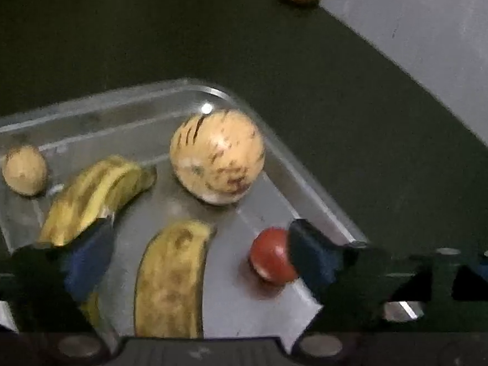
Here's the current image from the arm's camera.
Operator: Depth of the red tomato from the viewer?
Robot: 8.1 inches.
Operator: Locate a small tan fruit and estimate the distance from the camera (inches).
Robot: (24, 168), 8.0 inches
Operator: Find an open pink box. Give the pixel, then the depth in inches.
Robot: No open pink box in view, so I can't say.
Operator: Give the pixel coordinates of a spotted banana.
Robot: (170, 279)
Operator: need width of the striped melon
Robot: 2.2 inches.
